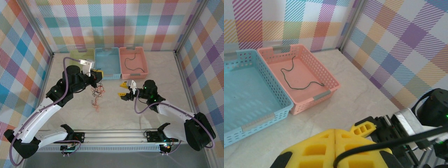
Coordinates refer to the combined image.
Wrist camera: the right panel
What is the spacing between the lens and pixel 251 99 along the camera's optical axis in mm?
459

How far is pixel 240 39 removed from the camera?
20.28 inches

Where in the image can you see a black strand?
(381,145)

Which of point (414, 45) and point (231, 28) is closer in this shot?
point (231, 28)

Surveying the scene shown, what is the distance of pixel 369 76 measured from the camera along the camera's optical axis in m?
0.875

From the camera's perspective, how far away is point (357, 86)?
717 millimetres

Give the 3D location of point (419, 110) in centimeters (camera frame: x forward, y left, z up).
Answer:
(26.7, -16.8, -5.1)

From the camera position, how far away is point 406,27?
0.651 metres

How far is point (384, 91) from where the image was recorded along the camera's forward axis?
2.701 ft

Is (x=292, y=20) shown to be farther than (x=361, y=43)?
No

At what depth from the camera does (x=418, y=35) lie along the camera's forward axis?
62.4 centimetres

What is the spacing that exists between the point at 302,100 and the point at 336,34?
0.513 m

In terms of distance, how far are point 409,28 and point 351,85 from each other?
38.5cm

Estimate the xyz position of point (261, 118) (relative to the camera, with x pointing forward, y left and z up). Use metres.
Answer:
(0.347, 0.186, -0.088)

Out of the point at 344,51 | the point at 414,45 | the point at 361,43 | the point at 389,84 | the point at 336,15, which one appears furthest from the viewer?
the point at 344,51

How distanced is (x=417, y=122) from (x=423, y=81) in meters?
0.564

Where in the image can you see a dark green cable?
(297,88)

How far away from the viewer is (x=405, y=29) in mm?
657

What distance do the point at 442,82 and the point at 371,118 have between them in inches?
21.27
